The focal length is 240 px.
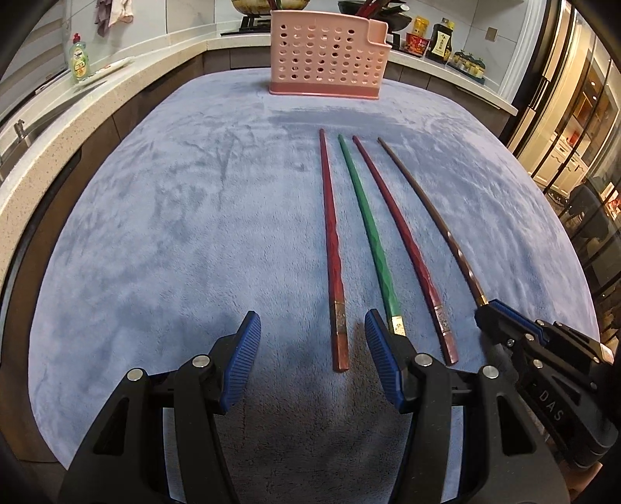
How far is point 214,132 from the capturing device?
0.23 metres

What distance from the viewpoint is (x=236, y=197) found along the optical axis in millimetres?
177

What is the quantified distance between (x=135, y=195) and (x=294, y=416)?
0.22 metres

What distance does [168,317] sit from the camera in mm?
120

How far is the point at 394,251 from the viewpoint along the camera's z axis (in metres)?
0.16

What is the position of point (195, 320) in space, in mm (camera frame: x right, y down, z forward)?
(-67, 40, 122)

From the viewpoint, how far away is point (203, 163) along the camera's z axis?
0.20 metres

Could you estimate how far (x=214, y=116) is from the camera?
0.26 metres

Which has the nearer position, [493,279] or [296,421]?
[296,421]

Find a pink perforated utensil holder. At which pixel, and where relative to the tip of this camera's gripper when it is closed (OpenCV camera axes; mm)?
(330, 54), offset (28, -321, 127)

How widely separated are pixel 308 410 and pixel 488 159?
0.40 metres

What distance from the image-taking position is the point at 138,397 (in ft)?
0.16

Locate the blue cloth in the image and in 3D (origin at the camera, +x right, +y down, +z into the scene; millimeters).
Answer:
(174, 232), at (-99, -14, 154)

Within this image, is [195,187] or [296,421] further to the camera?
[195,187]

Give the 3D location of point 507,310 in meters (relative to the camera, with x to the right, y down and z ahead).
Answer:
(0.137, 0.041, 0.121)

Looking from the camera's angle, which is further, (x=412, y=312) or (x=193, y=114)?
(x=193, y=114)

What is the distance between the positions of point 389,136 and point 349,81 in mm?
139

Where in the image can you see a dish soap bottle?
[79,58]

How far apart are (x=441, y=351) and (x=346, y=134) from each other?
234mm

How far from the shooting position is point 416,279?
0.15 metres
